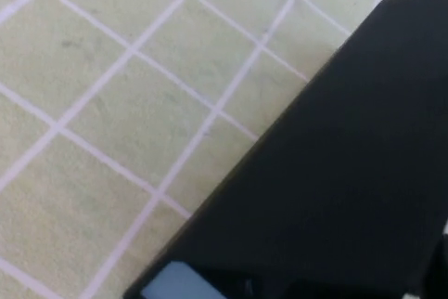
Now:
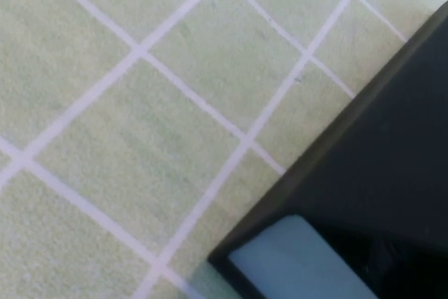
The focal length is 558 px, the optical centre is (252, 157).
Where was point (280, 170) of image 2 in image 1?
[187, 215]
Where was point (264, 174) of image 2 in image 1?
[174, 221]
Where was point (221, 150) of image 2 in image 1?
[133, 206]
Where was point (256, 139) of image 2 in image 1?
[166, 192]
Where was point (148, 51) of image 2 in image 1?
[65, 127]
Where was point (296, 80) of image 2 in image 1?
[205, 134]
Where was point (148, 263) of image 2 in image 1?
out of view
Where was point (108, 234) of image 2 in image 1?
[29, 290]
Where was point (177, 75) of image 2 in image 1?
[92, 144]
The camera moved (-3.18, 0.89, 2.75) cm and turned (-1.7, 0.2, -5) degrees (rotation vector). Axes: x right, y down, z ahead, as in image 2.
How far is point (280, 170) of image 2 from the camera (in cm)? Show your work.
Match in image 1: (187, 215)
Lens distortion: small
Corrected for the turn = (187, 215) rotated by (1.7, -0.2, 5) degrees = (181, 192)
Shift in x = 181 - 280 = -99 px
Pixels from centre = 181 - 252 = -71 px
Depth = (focal length · move right - pixels from centre · move ahead) / shift = (558 · (-3.18) - (-71) · 2.75) / (-99) = (-1774.44 - (-195.25)) / (-99) = -1579.19 / (-99) = 16.0 cm
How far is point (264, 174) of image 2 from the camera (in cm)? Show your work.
Match in image 1: (174, 221)
Lens distortion: small
Corrected for the turn = (174, 221) rotated by (1.7, -0.2, 5) degrees = (168, 197)
Shift in x = 168 - 264 = -96 px
Pixels from centre = 168 - 252 = -84 px
Depth = (focal length · move right - pixels from centre · move ahead) / shift = (558 · (-3.18) - (-84) · 2.75) / (-96) = (-1774.44 - (-231)) / (-96) = -1543.44 / (-96) = 16.1 cm
